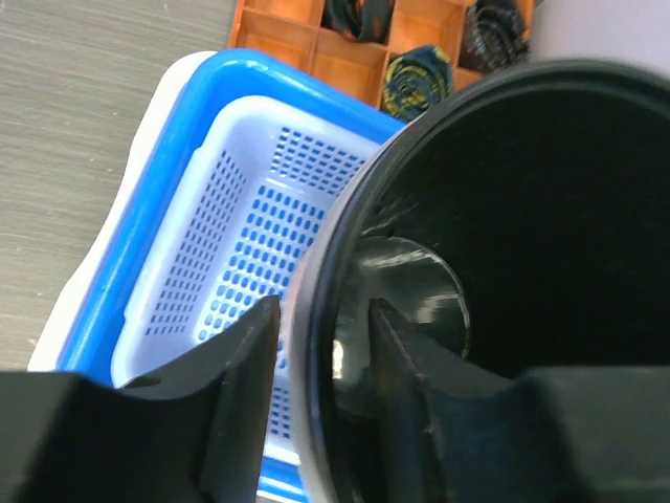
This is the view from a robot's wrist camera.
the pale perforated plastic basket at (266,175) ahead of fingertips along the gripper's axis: 25.1 cm
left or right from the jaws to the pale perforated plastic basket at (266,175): left
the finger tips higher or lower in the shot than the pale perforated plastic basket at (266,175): lower
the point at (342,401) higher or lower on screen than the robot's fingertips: lower
